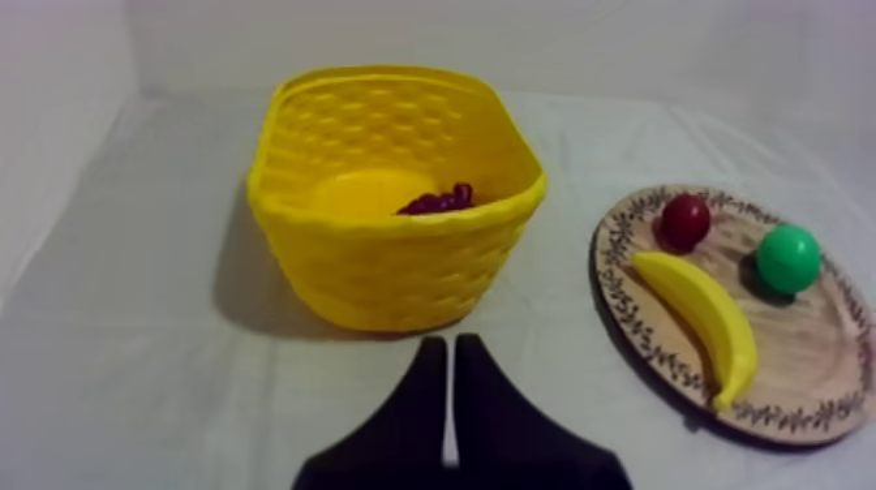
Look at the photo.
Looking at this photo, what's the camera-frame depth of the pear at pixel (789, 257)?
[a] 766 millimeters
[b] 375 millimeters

b

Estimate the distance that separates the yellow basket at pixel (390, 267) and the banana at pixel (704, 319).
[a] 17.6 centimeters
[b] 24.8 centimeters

b

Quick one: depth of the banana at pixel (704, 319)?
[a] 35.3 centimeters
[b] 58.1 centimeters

a

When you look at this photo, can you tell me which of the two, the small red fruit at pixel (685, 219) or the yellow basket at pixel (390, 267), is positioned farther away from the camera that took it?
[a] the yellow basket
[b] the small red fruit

b

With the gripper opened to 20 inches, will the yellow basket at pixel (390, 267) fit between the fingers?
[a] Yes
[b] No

a

